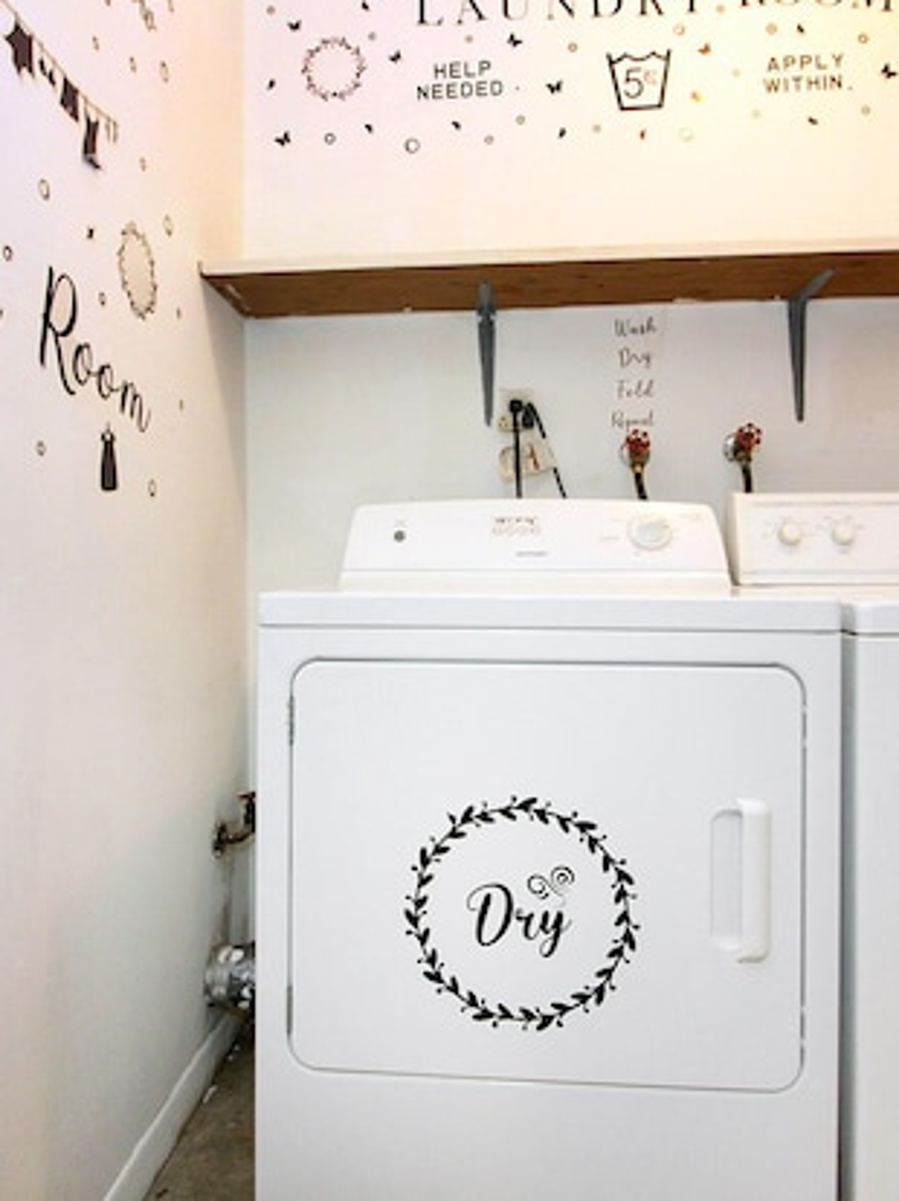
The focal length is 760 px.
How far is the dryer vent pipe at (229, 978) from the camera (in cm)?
145.5
